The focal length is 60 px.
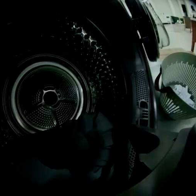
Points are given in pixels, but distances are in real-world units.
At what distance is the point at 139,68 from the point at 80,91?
16.17 inches

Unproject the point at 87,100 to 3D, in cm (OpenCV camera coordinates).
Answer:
(-9.0, 2.4, 47.6)

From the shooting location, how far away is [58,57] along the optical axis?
12.12 inches

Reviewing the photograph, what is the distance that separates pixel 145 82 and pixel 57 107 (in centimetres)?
47.7

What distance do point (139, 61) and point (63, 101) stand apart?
0.462 meters

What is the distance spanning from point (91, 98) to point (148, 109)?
0.411 meters

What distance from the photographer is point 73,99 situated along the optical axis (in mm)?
423

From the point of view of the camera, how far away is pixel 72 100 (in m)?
0.420

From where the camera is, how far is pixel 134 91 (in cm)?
16.2

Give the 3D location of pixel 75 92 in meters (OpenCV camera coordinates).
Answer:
(-0.174, -0.041, 0.442)

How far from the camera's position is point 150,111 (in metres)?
0.125

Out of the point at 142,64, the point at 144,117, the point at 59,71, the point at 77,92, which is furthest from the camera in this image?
the point at 77,92

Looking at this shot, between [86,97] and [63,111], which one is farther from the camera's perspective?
[86,97]

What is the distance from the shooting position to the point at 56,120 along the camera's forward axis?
1.060ft

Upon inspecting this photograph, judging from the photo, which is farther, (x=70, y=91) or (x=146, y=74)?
(x=70, y=91)

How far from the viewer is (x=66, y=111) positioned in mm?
378

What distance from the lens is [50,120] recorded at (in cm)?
29.8

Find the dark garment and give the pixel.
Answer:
[95,139]
